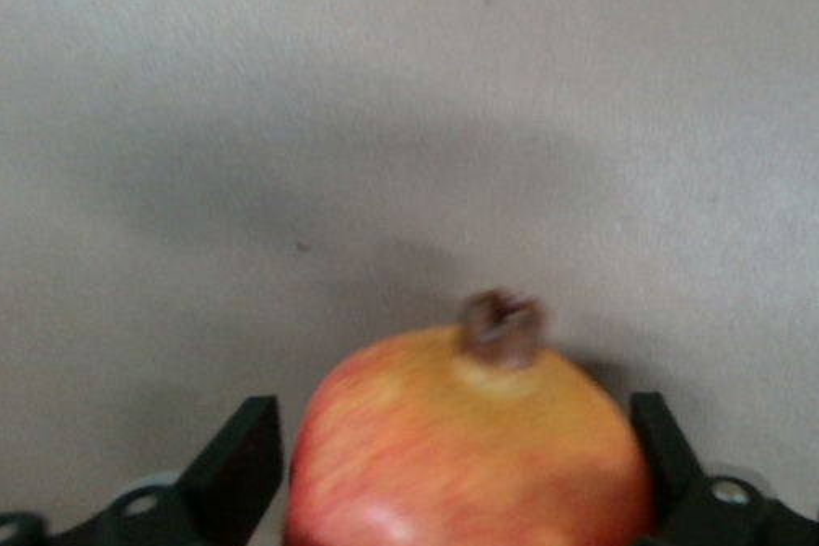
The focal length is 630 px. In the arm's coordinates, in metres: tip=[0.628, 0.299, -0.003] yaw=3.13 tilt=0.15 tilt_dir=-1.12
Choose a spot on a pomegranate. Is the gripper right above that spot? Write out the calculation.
Pomegranate: pixel (471, 473)
Spot straight below the gripper: (455, 411)
Error right in the image ≈ 0.010 m
Error up in the image ≈ 0.008 m (as if seen from straight overhead; perspective puts the point's pixel below the landing spot)
Image right, in the arm's axes = (cos(yaw), sin(yaw)) = (cos(3.13), sin(3.13)) = (-1.000, 0.012)
Image up, in the arm's axes = (-sin(yaw), cos(yaw)) = (-0.012, -1.000)
Move = error right · image right + error up · image up = 0.010 · (-1.000, 0.012) + 0.008 · (-0.012, -1.000) = (-0.010, -0.008) m
Target = tip + move = (0.628, 0.299) + (-0.010, -0.008) = (0.618, 0.291) m
Length of the move = √((-0.010)² + (-0.008)²) = 0.013 m
Lined up (within 0.02 m)? 0.013 < 0.02, so yes
